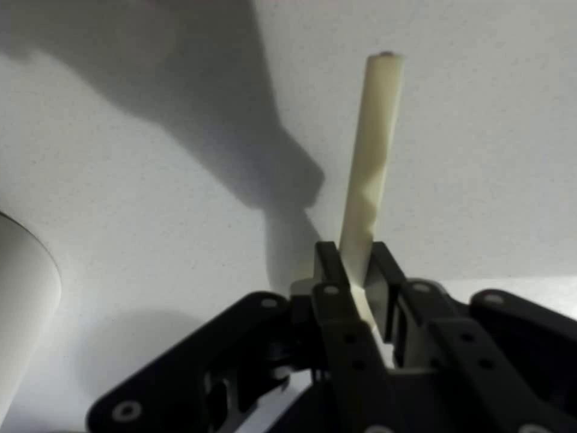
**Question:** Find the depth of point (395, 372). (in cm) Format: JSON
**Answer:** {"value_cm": 9.7}

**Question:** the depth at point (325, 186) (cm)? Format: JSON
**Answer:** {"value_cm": 17.6}

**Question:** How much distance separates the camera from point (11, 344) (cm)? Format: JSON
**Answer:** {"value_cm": 15.3}

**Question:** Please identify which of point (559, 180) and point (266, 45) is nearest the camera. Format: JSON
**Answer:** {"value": "point (266, 45)"}

